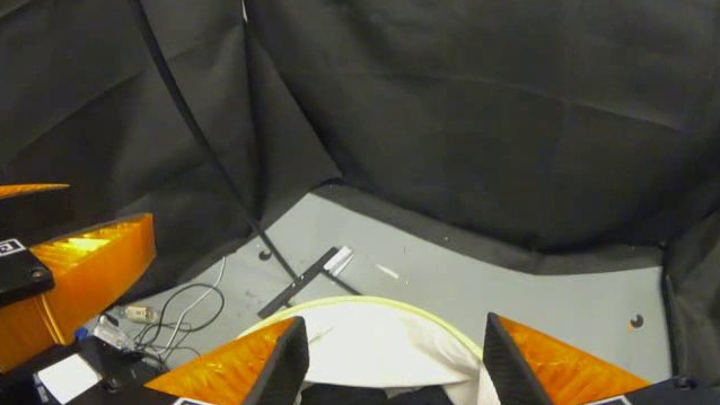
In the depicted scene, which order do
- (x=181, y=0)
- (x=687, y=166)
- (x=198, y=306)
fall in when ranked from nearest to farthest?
(x=687, y=166) < (x=181, y=0) < (x=198, y=306)

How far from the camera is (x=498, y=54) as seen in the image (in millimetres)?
667

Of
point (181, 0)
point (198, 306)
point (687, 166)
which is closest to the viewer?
point (687, 166)

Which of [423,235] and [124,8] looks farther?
[423,235]

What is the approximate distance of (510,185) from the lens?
882mm

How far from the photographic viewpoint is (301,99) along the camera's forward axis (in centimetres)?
101.8

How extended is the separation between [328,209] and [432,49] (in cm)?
67.8

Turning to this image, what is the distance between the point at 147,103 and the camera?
32.83 inches

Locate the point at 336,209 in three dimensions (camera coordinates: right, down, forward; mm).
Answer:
(-76, 26, 1183)

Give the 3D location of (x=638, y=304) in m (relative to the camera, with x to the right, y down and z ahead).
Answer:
(0.735, 0.337, 0.728)

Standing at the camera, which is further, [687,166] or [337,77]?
[337,77]

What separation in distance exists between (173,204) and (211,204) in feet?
0.414

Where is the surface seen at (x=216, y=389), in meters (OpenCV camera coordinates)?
(-0.047, 0.068, 0.094)

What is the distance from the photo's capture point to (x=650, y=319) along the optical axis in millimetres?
679

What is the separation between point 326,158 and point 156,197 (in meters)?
0.554

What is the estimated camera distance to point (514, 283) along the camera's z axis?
882 mm

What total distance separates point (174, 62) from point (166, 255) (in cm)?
67.2

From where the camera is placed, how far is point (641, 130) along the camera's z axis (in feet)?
1.974

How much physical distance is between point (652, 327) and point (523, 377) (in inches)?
37.54

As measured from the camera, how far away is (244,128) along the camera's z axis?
1.097 m

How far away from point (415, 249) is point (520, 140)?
45.7 cm

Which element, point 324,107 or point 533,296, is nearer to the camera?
point 533,296

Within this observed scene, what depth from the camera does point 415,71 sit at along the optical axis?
79.0cm
